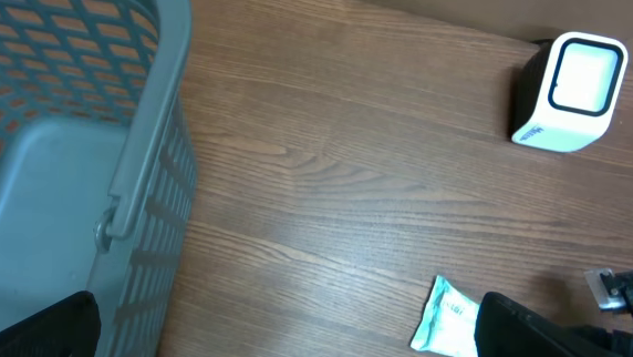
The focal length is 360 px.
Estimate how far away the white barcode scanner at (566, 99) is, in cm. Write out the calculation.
Real size: about 14.5 cm
Edges: (557, 151), (580, 32)
Size in pixels = sqrt((580 - 557)^2 + (151 - 32)^2) = 121 px
Distance = focal length * real size / size in pixels = 360 * 14.5 / 121 = 43.1 cm
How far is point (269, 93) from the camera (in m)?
0.50
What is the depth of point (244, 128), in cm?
48.3
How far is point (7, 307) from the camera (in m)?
0.41
